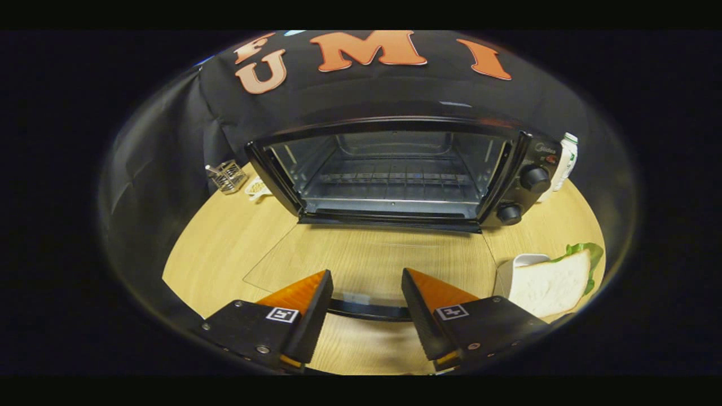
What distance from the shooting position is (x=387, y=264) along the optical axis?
24.4 cm

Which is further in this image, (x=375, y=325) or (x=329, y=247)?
(x=329, y=247)

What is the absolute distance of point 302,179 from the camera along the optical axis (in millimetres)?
273

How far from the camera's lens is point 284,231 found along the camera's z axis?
1.092 ft

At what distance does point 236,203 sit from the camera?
471 millimetres

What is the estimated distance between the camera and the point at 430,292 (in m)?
0.099

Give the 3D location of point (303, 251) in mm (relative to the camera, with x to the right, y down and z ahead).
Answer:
(-103, 78, 287)

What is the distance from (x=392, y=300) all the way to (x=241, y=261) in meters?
0.301

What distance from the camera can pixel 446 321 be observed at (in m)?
0.062

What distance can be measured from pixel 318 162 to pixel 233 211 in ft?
1.120

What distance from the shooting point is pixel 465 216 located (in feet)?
0.764

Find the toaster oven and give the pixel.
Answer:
(394, 169)

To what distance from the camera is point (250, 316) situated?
6.1 centimetres

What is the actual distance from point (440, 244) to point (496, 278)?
104 mm

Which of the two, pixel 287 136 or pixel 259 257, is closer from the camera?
pixel 287 136

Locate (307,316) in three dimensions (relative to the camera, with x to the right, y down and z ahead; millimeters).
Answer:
(-30, 63, 77)

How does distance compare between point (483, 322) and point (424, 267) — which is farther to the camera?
point (424, 267)

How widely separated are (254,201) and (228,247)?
0.170 metres
